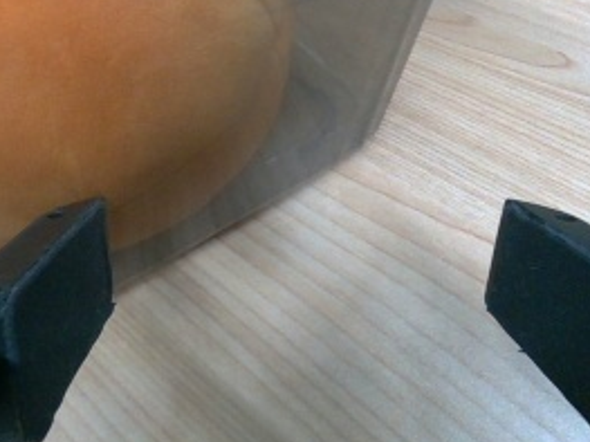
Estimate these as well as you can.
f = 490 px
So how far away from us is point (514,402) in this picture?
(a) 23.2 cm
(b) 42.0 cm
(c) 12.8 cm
c
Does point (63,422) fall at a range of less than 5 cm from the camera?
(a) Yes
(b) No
b
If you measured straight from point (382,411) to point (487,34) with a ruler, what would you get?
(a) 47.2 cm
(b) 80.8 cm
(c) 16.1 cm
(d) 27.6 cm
c
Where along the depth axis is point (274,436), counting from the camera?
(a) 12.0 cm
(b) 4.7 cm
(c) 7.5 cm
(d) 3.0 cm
a
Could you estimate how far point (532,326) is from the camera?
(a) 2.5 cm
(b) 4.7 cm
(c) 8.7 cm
c
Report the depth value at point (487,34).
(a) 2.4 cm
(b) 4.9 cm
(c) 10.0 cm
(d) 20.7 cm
d
